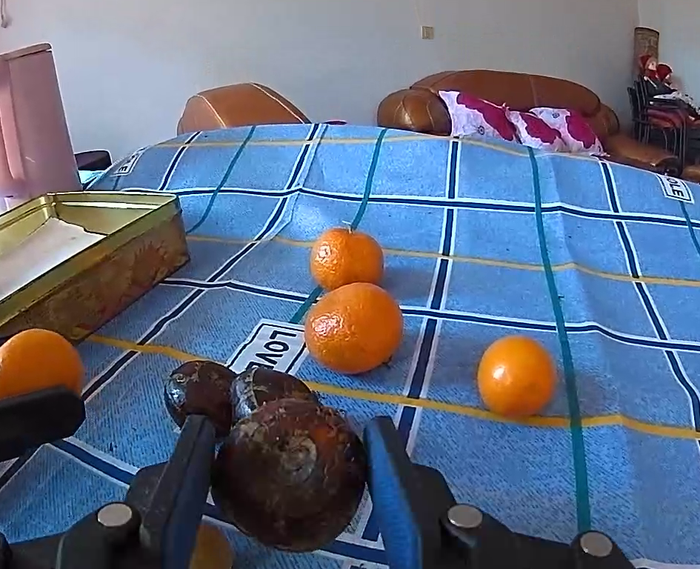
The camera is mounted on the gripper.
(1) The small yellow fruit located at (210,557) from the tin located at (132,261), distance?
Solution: About 22.2 cm apart.
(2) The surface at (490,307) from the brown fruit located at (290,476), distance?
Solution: About 20.0 cm apart.
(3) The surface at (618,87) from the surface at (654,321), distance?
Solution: About 424.5 cm apart.
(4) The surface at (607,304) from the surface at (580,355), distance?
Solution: About 6.7 cm apart.
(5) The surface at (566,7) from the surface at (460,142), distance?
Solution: About 363.9 cm apart.
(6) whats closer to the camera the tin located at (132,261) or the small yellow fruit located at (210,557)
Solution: That's the small yellow fruit.
